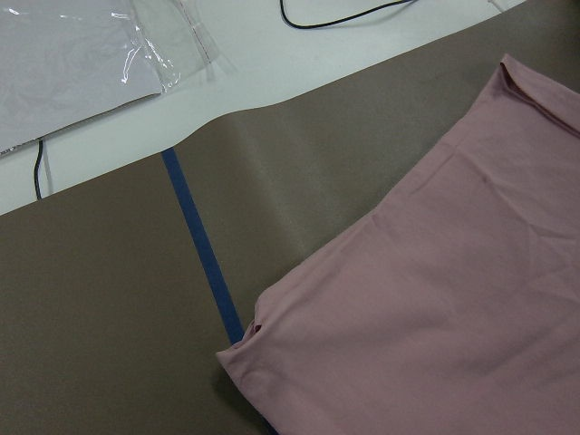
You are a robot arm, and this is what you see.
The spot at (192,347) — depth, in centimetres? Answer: 25.9 cm.
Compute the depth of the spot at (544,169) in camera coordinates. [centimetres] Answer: 29.0 cm.
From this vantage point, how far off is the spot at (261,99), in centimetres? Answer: 46.9 cm.
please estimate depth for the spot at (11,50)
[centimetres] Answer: 52.8 cm.
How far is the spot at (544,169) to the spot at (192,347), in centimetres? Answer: 26.3 cm.
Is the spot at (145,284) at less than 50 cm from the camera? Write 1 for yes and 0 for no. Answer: 1
